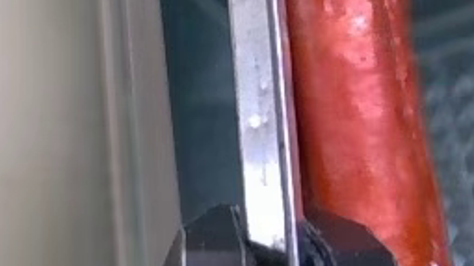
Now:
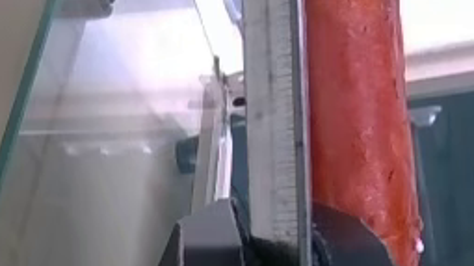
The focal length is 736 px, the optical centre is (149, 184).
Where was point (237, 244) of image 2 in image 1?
on the gripper
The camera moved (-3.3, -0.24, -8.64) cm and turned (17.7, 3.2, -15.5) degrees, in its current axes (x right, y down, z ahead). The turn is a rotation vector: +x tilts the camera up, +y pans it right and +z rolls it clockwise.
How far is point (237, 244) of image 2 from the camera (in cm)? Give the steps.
In image 1: it moves with the camera, so can't triangulate
Depth ≈ 7.5 cm
